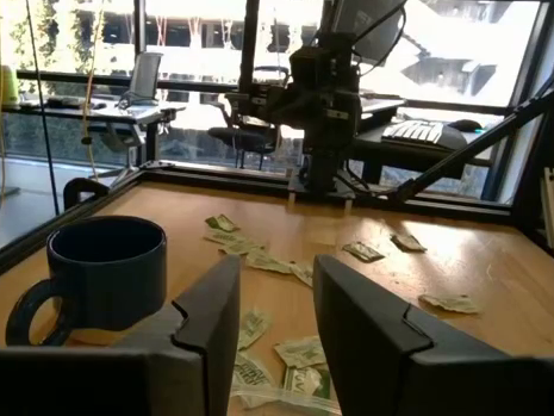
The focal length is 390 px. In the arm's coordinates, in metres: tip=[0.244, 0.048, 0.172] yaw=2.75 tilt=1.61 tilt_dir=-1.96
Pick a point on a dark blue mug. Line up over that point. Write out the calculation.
Dark blue mug: at (106, 250)
Where the gripper would land: below the image
Error right in the image ≈ -0.133 m
Error up in the image ≈ 0.277 m
Image right, in the arm's axes = (cos(yaw), sin(yaw)) = (cos(2.75), sin(2.75)) = (-0.924, 0.382)
Image up, in the arm's axes = (-sin(yaw), cos(yaw)) = (-0.382, -0.924)
Move = error right * image right + error up * image up = -0.133 * (-0.924, 0.382) + 0.277 * (-0.382, -0.924) = (0.017, -0.307) m
Goal = tip + move = (0.244, 0.048) + (0.017, -0.307) = (0.261, -0.259) m
Length of the move = sqrt(0.017^2 + (-0.307)^2) = 0.307 m
Lined up before the move (within 0.02 m)? 0.307 >= 0.02, so no
